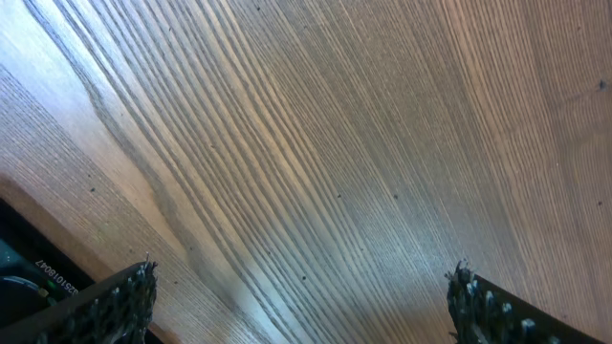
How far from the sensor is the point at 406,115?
23.1 cm

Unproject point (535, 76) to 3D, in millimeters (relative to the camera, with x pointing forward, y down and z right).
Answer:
(224, -70, 167)

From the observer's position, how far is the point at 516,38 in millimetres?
213

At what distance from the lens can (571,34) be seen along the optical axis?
0.701 feet

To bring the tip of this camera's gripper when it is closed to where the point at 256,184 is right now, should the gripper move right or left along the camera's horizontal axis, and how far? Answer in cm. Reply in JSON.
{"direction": "left", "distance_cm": 3.9}

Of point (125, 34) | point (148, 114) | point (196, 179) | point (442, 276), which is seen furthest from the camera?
point (442, 276)

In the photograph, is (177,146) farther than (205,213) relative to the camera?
No

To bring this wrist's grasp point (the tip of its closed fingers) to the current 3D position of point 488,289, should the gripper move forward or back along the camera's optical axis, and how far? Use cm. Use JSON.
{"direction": "back", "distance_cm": 1.7}

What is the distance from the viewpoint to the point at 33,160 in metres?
0.233

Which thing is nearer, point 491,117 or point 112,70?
point 112,70

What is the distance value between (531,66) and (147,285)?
0.883 feet

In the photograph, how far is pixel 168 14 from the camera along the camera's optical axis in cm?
19.8

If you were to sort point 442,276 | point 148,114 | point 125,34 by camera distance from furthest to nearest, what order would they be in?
point 442,276
point 148,114
point 125,34

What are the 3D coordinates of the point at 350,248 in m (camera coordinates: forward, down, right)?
(0.276, 0.067, 0.039)

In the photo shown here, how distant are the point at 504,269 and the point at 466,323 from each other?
0.258m

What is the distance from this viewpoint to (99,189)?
24.4cm

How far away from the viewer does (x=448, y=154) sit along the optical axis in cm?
24.4

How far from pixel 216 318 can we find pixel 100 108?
21.5cm

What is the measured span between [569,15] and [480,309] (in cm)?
23.4

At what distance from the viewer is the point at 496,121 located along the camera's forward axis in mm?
236

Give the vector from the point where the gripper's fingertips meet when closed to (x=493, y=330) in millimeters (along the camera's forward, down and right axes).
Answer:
(-19, 5, 47)

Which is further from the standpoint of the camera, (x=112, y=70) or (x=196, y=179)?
(x=196, y=179)

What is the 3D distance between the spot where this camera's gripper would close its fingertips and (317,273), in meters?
0.199

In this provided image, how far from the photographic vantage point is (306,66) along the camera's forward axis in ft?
0.704

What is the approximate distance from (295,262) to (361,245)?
62mm

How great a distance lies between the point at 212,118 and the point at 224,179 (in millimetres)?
49

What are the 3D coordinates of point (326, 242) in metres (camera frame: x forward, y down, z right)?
(0.272, 0.060, 0.017)
